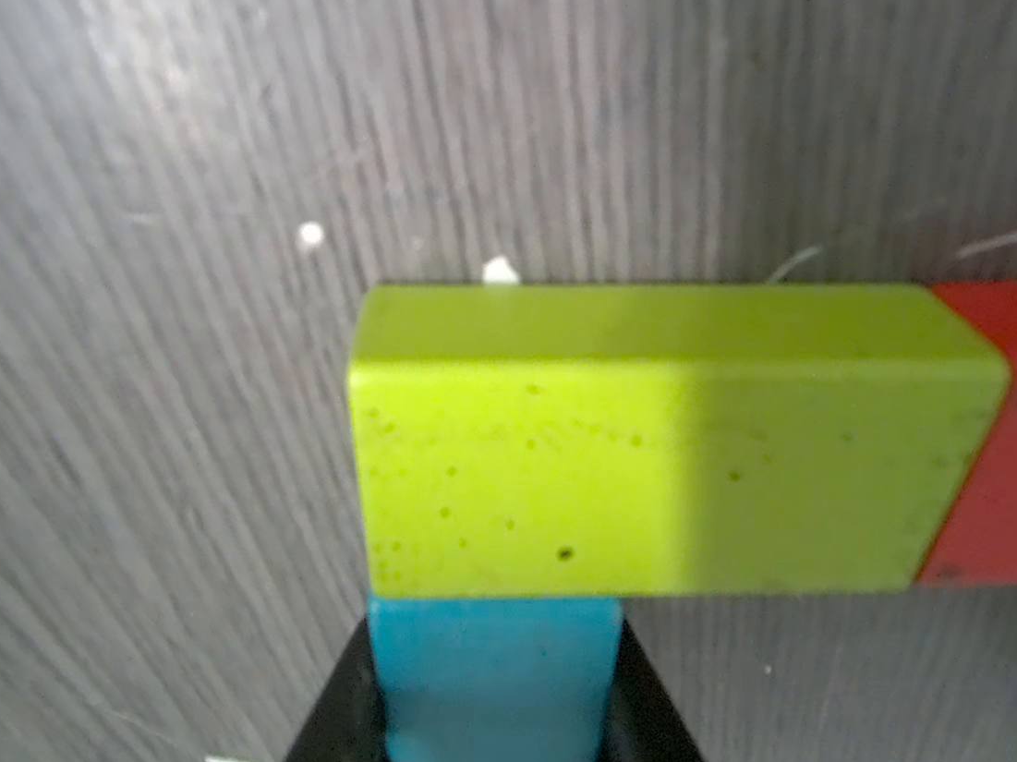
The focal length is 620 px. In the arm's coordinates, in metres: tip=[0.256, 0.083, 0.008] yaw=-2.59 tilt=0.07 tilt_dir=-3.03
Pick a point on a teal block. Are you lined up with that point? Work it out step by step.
Teal block: pixel (495, 731)
Spot straight below the gripper: (504, 644)
Offset right in the picture ≈ -0.003 m
Offset up in the picture ≈ 0.005 m, ignoring height (the point only appears below the landing spot because of the viewpoint)
Picture right, in the arm's axes = (cos(yaw), sin(yaw)) = (cos(-2.59), sin(-2.59)) = (-0.852, -0.524)
Picture up, in the arm's axes = (-sin(yaw), cos(yaw)) = (0.524, -0.852)
Move = offset right × picture right + offset up × picture up = -0.003 × (-0.852, -0.524) + 0.005 × (0.524, -0.852) = (0.005, -0.003) m
Target = tip + move = (0.256, 0.083) + (0.005, -0.003) = (0.261, 0.080) m
Length of the move = √(0.005² + (-0.003)²) = 0.006 m
Lined up (within 0.02 m)? 0.006 < 0.02, so yes
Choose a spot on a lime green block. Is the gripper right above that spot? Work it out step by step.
Lime green block: pixel (655, 442)
Spot straight below the gripper: (504, 644)
Offset right in the picture ≈ 0.013 m
Offset up in the picture ≈ 0.051 m
Picture right, in the arm's axes = (cos(yaw), sin(yaw)) = (cos(-2.59), sin(-2.59)) = (-0.852, -0.524)
Picture up, in the arm's axes = (-sin(yaw), cos(yaw)) = (0.524, -0.852)
Move = offset right × picture right + offset up × picture up = 0.013 × (-0.852, -0.524) + 0.051 × (0.524, -0.852) = (0.016, -0.050) m
Target = tip + move = (0.256, 0.083) + (0.016, -0.050) = (0.272, 0.033) m
Length of the move = √(0.016² + (-0.050)²) = 0.052 m
Lined up (within 0.02 m)? 0.052 ≥ 0.02, so no
